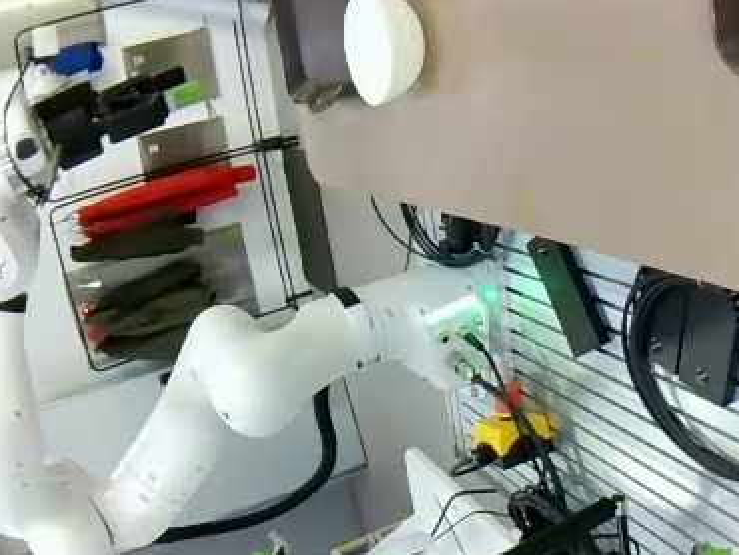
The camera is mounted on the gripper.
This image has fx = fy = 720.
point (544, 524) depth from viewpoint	0.914 m
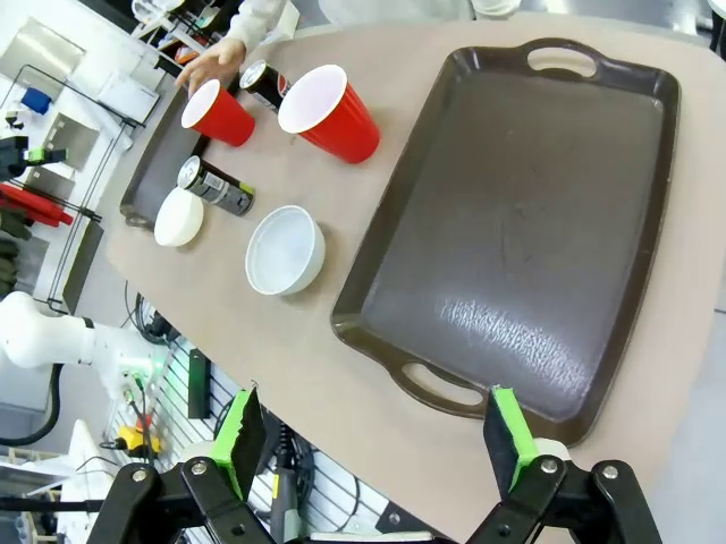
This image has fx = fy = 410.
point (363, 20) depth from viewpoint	0.623 m
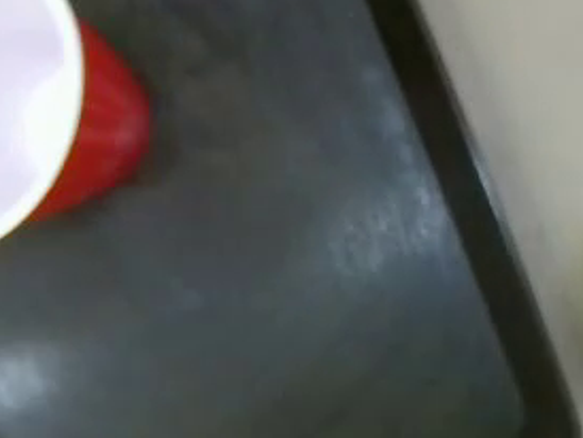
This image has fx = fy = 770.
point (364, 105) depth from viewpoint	0.319 m
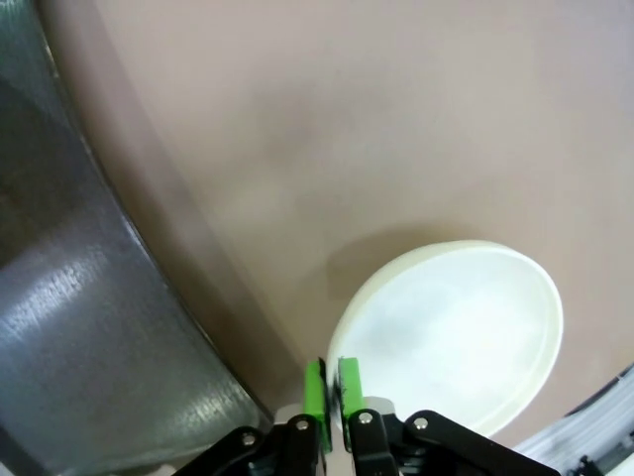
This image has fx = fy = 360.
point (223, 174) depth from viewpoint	0.153 m
